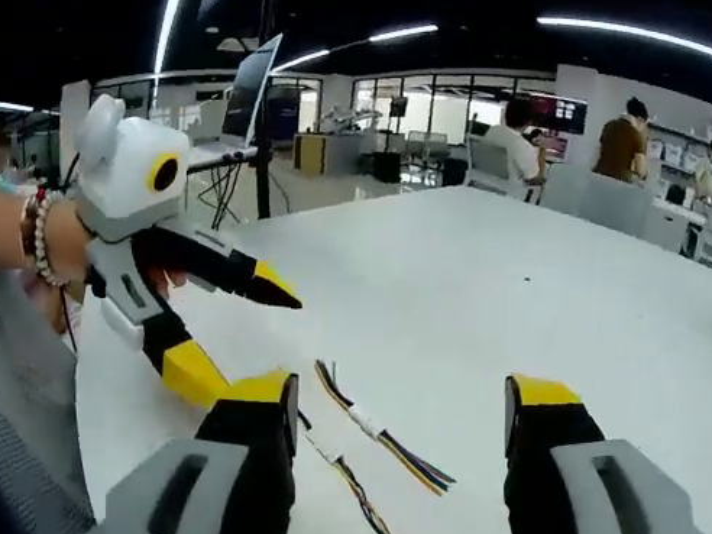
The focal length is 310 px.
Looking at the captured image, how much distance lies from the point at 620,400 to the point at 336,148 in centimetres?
508.8

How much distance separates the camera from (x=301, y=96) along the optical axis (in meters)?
5.207

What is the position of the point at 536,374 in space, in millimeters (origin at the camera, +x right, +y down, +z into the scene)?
(174, 110, 252)

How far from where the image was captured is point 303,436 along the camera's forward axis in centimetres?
20.6

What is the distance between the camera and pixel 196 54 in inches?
159.70

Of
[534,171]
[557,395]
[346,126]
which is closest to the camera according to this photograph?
[557,395]

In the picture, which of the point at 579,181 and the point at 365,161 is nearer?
the point at 579,181

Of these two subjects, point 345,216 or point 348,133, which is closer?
point 345,216

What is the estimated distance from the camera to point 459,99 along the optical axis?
4911 millimetres

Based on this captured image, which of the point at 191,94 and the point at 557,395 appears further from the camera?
the point at 191,94

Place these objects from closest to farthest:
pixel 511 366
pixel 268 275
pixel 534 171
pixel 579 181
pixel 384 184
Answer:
pixel 268 275
pixel 511 366
pixel 579 181
pixel 534 171
pixel 384 184

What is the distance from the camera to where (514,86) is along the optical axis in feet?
14.367

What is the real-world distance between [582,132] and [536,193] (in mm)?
1090

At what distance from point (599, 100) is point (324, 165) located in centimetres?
487.6

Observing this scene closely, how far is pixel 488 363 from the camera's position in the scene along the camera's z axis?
0.894 ft

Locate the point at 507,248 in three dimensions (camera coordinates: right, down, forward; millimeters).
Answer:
(293, -34, 544)

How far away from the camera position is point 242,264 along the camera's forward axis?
22.6 cm

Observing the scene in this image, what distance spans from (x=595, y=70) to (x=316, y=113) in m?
5.297

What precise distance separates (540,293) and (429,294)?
0.173 meters

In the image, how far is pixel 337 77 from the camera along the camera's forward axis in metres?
5.118

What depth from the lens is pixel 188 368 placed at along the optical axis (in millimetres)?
136

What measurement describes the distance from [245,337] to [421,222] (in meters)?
0.482

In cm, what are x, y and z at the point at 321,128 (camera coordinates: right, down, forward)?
(-67.8, -252.6, 519.6)
